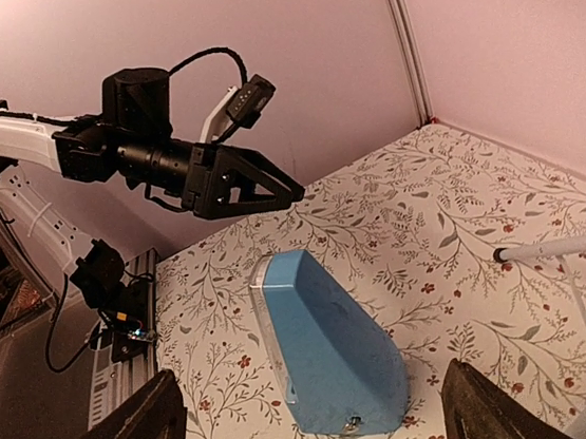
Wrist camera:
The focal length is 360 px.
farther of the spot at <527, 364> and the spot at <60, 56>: The spot at <60, 56>
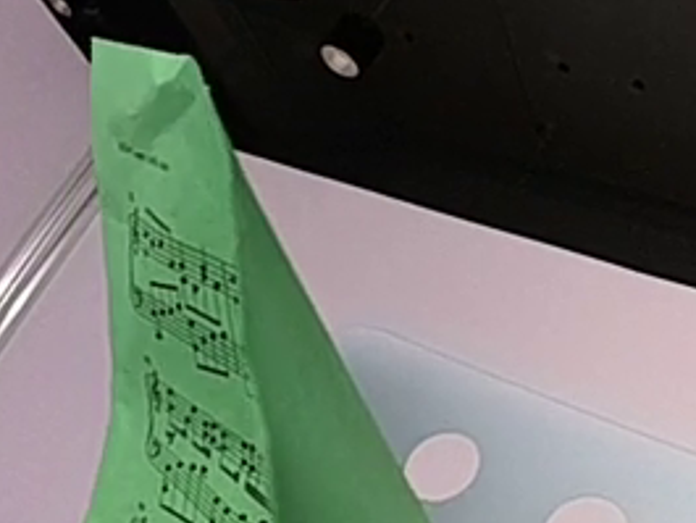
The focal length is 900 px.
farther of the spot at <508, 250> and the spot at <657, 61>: The spot at <657, 61>
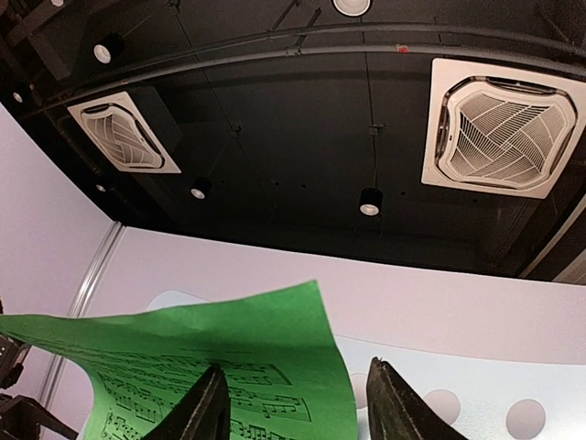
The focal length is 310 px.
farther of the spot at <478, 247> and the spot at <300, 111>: The spot at <478, 247>
